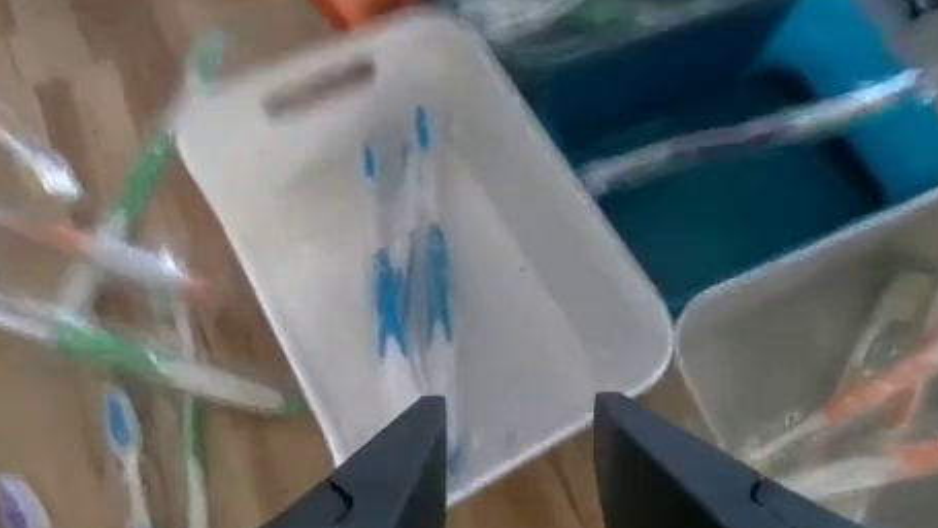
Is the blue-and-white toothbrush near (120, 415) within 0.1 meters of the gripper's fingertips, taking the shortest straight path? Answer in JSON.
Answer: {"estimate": false}
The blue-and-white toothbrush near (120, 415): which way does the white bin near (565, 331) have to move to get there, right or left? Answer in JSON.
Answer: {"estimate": "left"}
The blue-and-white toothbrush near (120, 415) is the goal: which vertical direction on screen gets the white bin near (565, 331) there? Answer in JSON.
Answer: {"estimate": "down"}
